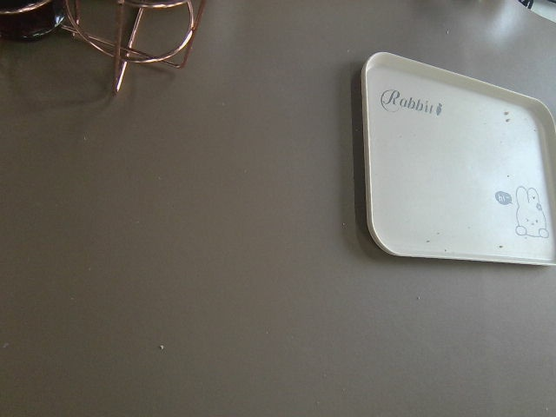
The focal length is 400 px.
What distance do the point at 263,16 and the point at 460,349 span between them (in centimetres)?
38.8

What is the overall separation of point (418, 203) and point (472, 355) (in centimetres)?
16.5

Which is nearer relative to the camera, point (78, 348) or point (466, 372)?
point (78, 348)

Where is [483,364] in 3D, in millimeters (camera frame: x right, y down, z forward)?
(213, 160, 419)

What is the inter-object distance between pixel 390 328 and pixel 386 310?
1.7 centimetres

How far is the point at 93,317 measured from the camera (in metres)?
0.28

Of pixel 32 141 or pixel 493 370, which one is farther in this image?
pixel 493 370

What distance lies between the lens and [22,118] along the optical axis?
0.959 ft

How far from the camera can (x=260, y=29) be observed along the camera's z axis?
392 mm

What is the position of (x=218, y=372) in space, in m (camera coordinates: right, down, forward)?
(-0.046, 0.124, 0.311)

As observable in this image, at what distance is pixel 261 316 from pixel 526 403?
0.32m

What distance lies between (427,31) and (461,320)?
33.8 centimetres

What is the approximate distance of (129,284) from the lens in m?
0.30

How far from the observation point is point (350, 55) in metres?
0.43

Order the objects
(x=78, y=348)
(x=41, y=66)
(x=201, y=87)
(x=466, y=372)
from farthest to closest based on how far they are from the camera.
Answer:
(x=466, y=372), (x=201, y=87), (x=41, y=66), (x=78, y=348)

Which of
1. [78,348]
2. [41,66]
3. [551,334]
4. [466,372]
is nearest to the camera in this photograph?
[78,348]

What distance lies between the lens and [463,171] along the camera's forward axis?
0.46m

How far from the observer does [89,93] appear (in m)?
0.32

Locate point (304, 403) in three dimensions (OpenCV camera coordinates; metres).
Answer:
(0.022, 0.159, 0.334)

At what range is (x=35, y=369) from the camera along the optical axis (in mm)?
265

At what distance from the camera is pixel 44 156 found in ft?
0.96

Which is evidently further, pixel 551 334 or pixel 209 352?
pixel 551 334

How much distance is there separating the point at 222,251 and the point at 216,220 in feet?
0.09
